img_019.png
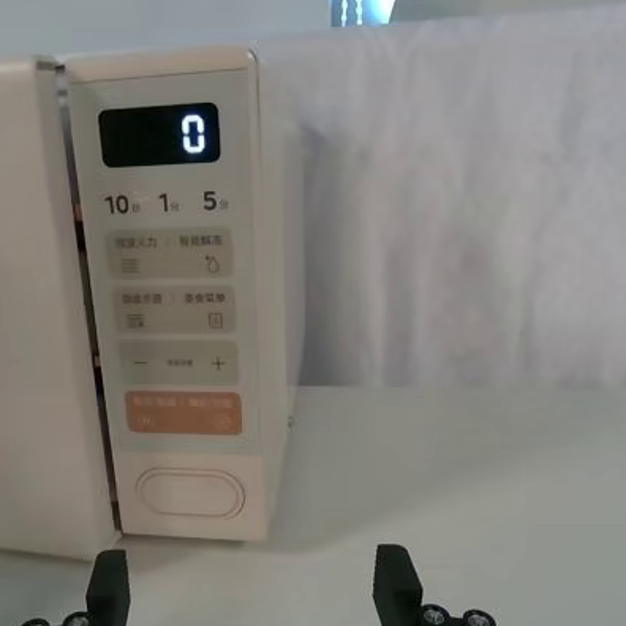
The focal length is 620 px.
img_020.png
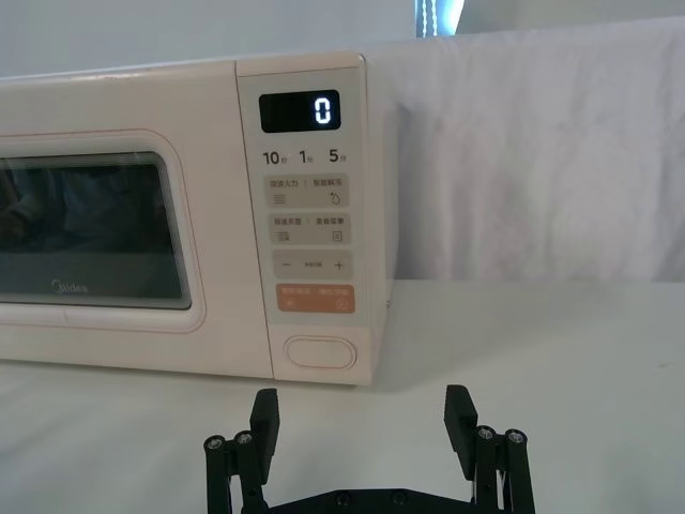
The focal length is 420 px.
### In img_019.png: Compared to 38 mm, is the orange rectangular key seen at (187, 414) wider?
no

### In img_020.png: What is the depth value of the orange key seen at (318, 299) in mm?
Maybe 308 mm.

